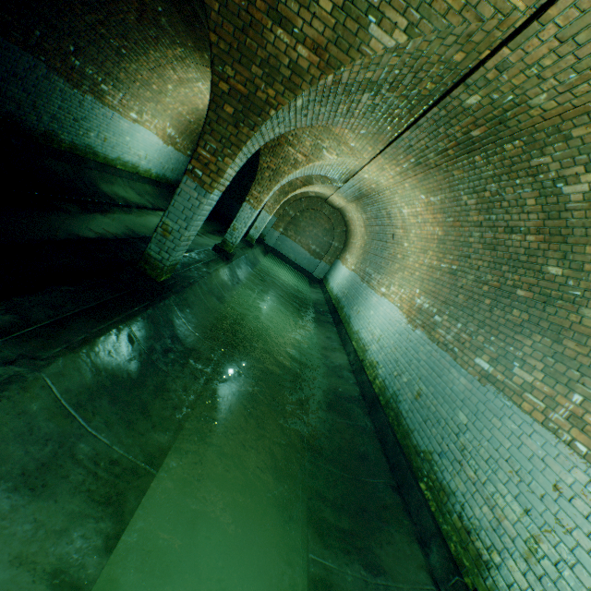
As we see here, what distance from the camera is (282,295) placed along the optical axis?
11891mm

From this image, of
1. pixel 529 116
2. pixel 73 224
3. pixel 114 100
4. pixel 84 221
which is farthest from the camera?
pixel 114 100

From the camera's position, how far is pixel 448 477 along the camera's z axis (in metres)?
3.70

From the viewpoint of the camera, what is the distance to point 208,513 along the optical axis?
8.98 ft

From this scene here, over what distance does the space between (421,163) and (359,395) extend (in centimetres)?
465

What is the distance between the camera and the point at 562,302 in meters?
3.41

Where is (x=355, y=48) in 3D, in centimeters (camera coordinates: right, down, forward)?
(63, -256, 306)

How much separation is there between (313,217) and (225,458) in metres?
17.2

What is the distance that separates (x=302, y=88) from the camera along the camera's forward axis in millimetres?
3537

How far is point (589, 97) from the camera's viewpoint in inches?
92.6

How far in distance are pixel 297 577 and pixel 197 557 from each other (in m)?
1.01

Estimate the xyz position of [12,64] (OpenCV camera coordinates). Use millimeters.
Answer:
(-5489, -4486, 5730)

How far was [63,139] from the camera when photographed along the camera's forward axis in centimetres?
774

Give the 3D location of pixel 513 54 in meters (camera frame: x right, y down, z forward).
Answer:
(1.79, -1.98, 2.42)

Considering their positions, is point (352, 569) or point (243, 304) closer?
point (352, 569)

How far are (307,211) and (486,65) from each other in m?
16.6

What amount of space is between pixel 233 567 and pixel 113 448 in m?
1.43

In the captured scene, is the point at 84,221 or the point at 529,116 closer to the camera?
the point at 529,116

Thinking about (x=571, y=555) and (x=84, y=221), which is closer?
(x=571, y=555)

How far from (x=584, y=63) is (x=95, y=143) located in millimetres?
10808

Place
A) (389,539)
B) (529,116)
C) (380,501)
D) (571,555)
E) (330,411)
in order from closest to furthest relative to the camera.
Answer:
(571,555) < (529,116) < (389,539) < (380,501) < (330,411)

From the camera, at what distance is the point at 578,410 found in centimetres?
288

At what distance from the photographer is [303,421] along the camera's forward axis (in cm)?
481
